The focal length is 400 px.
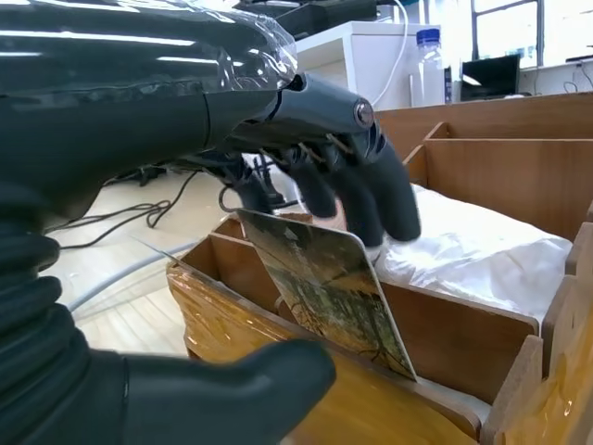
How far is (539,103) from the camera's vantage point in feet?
0.601

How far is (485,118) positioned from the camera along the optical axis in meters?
0.206

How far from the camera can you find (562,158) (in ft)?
0.549

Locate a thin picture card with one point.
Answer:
(328,288)

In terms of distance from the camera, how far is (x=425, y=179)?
22.5 cm

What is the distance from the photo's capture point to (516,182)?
187 millimetres
